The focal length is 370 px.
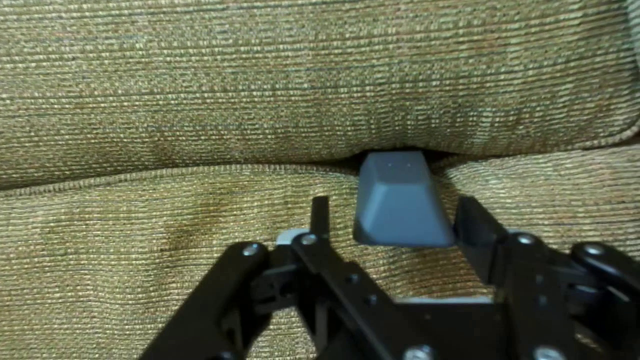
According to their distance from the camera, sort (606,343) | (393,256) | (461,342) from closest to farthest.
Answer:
(461,342) → (606,343) → (393,256)

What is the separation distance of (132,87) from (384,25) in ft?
0.471

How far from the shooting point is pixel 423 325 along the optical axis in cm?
8.7

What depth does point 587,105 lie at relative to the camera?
20.3 cm

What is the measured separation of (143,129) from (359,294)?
7.37 inches

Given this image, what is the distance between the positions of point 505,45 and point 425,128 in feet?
0.190

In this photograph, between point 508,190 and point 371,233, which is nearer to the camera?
point 371,233

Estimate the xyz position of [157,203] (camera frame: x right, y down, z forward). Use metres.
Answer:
(-0.101, 0.014, 0.224)

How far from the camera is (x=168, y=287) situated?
22.4 centimetres

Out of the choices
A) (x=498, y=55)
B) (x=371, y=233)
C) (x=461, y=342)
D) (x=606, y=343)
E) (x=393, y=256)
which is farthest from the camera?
(x=393, y=256)

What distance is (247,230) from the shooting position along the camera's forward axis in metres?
0.219

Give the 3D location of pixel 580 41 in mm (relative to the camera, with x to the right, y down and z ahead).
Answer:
(131, -71, 187)

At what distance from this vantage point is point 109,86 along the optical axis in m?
0.210

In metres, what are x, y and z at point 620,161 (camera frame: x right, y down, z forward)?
(0.173, -0.011, 0.214)

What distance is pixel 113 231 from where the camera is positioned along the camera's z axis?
8.79 inches

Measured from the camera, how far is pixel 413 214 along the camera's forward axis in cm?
15.6

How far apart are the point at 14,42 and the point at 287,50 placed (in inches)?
5.97

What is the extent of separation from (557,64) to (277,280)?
0.593ft

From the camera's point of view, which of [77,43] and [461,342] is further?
[77,43]

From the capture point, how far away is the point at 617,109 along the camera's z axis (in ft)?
0.672

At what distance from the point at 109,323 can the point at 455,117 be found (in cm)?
24.5

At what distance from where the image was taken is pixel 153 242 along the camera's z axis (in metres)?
0.220

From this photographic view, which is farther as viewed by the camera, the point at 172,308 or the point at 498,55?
the point at 172,308
